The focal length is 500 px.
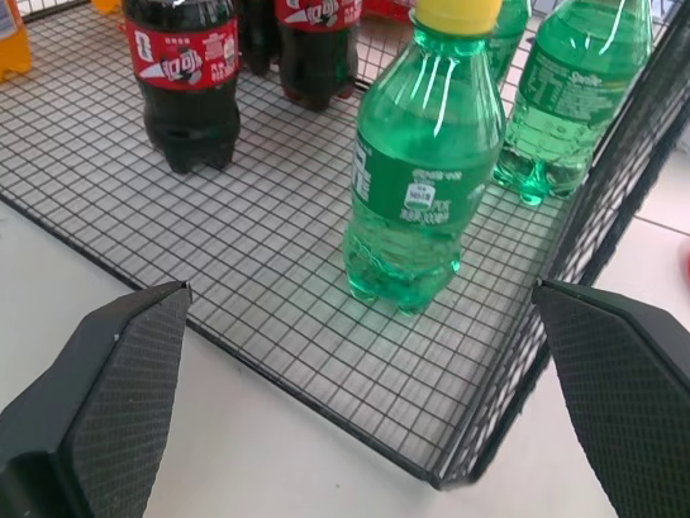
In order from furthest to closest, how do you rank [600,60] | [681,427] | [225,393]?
1. [600,60]
2. [225,393]
3. [681,427]

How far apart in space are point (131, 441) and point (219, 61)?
25.5cm

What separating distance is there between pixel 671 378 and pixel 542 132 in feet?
0.900

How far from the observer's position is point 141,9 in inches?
9.90

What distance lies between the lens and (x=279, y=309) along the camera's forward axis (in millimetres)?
267

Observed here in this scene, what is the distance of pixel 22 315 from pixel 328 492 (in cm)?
17.4

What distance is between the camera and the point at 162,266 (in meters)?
0.276

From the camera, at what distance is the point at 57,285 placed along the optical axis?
0.847ft

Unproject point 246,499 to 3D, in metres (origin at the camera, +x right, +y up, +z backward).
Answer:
(-0.040, -0.099, -0.202)

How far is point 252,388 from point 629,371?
0.187m

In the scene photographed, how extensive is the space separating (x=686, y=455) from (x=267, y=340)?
20.7 centimetres

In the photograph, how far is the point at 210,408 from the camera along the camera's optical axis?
0.225 metres

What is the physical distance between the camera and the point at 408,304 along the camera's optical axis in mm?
271

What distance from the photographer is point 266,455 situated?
0.705 feet

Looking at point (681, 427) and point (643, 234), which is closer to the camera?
point (681, 427)

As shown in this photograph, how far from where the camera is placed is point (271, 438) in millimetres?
220

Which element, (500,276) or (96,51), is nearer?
(500,276)

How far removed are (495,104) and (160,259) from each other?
0.192 metres

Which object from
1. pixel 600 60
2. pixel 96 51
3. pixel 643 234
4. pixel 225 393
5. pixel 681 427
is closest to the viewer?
pixel 681 427

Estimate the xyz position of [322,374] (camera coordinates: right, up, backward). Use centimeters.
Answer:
(-1.1, -5.6, -24.5)

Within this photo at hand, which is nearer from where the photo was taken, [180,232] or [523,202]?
[180,232]

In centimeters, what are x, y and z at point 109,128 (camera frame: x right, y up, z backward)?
(-17.0, 9.4, -35.1)

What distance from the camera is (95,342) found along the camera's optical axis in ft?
0.226
